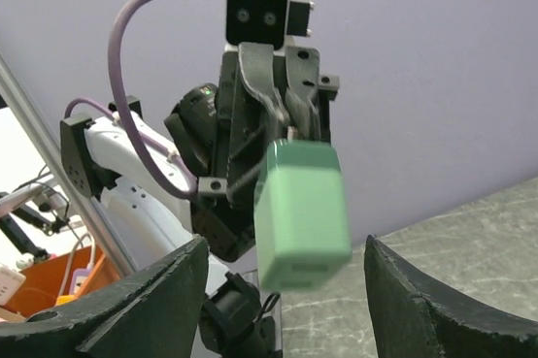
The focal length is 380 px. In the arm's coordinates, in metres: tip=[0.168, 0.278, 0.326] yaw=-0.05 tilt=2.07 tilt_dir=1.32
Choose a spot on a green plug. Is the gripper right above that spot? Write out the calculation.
Green plug: pixel (300, 202)
Spot straight below the gripper: (283, 247)
Gap right in the picture ≈ 0.015 m
Gap up in the picture ≈ -0.015 m (measured in the arm's xy plane; from this camera angle, the point appears above the landing spot)
Picture right, in the arm's axes = (cos(yaw), sin(yaw)) = (cos(-0.05), sin(-0.05)) = (0.999, -0.050)
Picture up, in the arm's axes = (-sin(yaw), cos(yaw)) = (0.050, 0.999)
Move = gap right × picture right + gap up × picture up = 0.015 × (0.999, -0.050) + (-0.015) × (0.050, 0.999) = (0.014, -0.016) m
Goal = tip + move = (0.168, 0.278) + (0.014, -0.016) = (0.182, 0.262) m
Distance to move = √(0.014² + (-0.016)²) = 0.021 m
Lined up (within 0.02 m)? 0.021 ≥ 0.02, so no
